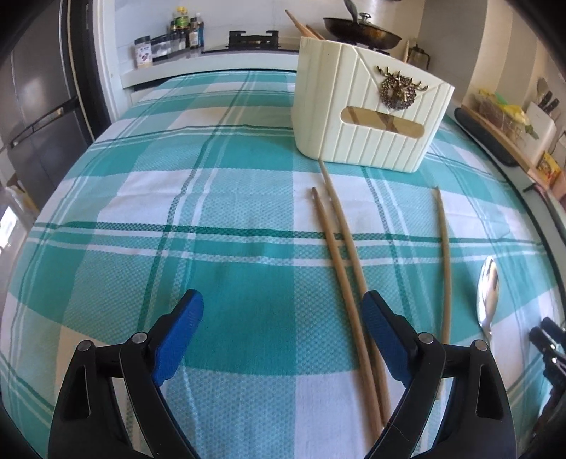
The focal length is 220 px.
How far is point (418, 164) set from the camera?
0.710ft

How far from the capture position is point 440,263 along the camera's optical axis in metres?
0.153

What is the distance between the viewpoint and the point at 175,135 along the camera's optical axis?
0.240m

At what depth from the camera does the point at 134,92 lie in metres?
0.469

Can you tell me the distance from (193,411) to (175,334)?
5.6cm

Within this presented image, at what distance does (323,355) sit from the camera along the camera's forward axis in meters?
0.111

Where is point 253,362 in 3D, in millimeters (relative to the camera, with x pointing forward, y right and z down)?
(106, -15, 72)

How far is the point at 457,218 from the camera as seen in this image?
19.1cm

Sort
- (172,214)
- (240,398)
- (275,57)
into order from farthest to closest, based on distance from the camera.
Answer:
(275,57), (172,214), (240,398)

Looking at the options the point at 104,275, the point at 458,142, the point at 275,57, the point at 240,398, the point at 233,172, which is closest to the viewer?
the point at 240,398

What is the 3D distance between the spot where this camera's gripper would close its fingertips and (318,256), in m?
0.038

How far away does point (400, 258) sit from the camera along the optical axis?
0.153 metres

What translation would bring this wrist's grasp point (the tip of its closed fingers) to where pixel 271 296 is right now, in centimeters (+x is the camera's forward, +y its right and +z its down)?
(0.0, -0.6, 0.4)

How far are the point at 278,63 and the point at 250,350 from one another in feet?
2.070

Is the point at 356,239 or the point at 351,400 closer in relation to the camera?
the point at 351,400

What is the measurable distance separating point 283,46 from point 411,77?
69.1 centimetres

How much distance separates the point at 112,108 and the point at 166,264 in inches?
26.15

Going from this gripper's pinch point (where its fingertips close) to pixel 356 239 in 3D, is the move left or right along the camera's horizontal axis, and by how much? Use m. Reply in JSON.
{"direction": "right", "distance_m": 0.058}

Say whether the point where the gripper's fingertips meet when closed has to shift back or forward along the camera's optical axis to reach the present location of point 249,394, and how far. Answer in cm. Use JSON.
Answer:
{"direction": "back", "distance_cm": 3.6}

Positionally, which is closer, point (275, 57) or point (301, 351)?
point (301, 351)

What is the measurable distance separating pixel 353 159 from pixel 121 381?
27.8cm

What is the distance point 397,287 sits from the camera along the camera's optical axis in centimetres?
13.8

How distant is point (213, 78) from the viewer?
0.424 metres

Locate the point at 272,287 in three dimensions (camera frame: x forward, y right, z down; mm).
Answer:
(135, -5, 34)

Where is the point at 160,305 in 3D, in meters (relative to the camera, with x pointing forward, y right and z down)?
(0.119, -0.076, 0.045)

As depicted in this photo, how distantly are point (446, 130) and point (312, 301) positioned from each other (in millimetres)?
562

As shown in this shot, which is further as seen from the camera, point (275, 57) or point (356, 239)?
point (275, 57)
